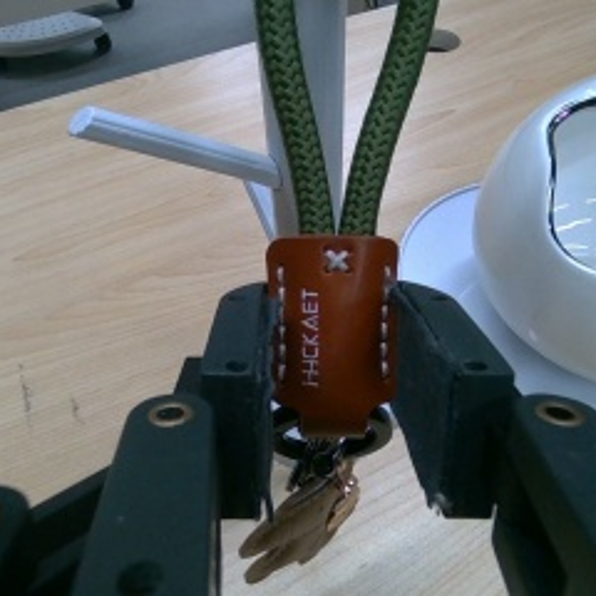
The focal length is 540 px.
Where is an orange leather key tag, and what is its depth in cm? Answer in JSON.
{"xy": [331, 271], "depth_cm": 9.4}
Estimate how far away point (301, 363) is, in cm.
9.7
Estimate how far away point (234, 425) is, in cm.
7.6
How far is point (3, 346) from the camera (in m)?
0.273
